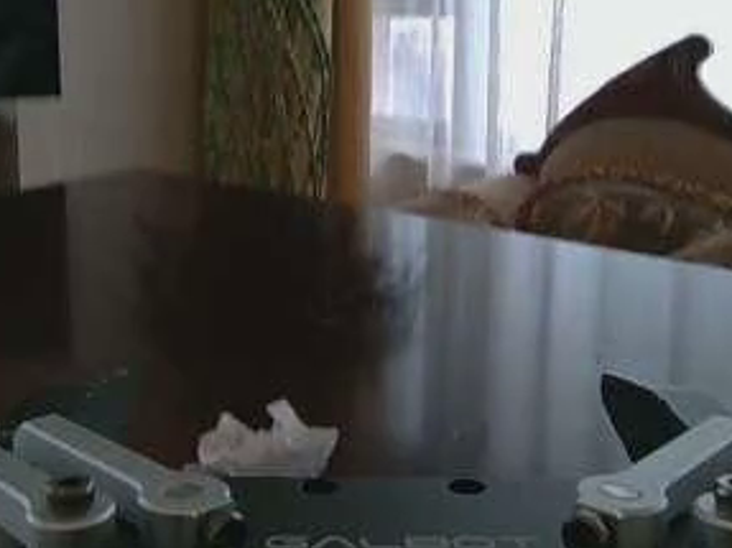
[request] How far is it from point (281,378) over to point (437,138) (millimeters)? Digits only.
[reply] 2468
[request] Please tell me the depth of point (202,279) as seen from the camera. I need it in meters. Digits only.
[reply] 0.633
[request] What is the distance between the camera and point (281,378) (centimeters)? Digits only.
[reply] 48.3
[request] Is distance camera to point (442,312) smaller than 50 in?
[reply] Yes.
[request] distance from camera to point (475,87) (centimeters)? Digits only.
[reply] 277.4
